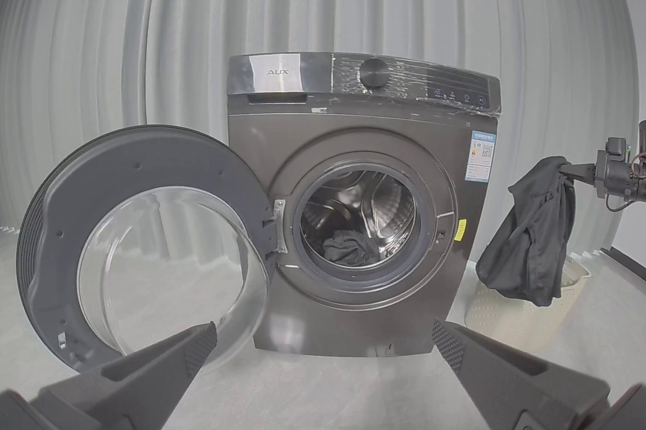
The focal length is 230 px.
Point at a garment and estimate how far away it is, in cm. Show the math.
Pixel: (347, 247)
Endpoints: (323, 248), (378, 248)
Size in the image = 378 - 323 = 55 px
Physical size ≈ 16.8 cm
Depth = focal length * physical size / size in the image = 230 * 16.8 / 55 = 70.3 cm
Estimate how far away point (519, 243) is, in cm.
36.2
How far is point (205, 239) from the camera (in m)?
0.35
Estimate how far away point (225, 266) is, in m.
0.39
